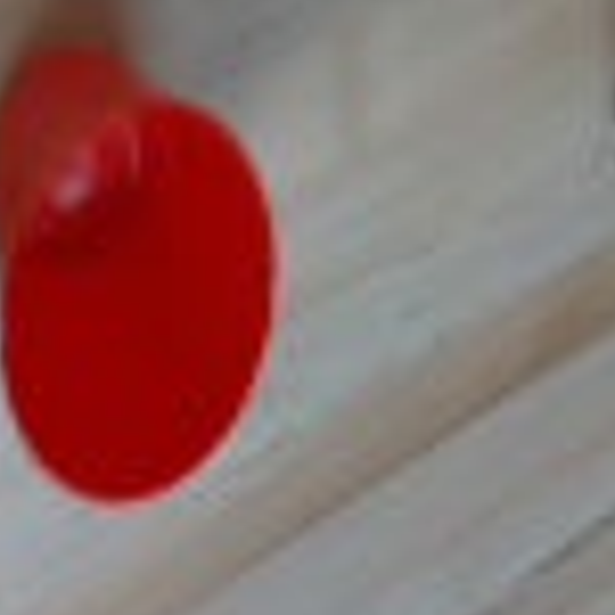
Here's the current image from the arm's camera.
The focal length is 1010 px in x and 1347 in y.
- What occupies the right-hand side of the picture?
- It is a pale, striped surface that looks like wood.
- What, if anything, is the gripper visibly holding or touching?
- Nothing visible; no gripper in view
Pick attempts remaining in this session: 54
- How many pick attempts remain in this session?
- There are 54 pick attempts remaining in this session.
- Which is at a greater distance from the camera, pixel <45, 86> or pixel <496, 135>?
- It would be pixel <496, 135>.
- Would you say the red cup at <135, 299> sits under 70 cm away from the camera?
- yes
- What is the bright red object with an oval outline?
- It appears to be a cup.
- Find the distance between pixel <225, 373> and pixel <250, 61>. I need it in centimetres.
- Roughly 8.1 cm.
